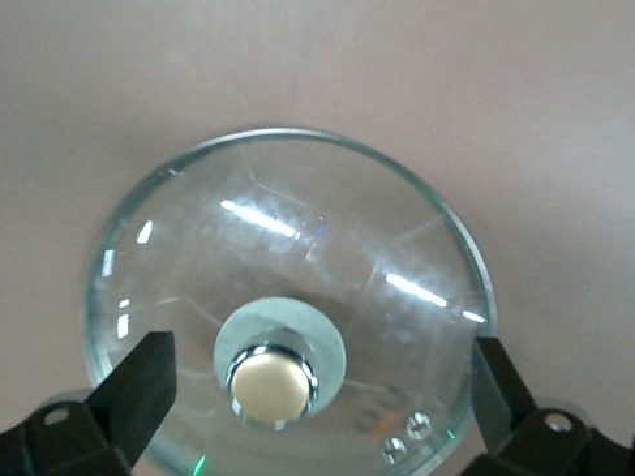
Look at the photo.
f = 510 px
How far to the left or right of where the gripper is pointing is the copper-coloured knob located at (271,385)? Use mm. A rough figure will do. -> Left by 30 mm
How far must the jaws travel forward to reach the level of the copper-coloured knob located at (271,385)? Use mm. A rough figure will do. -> 74 mm
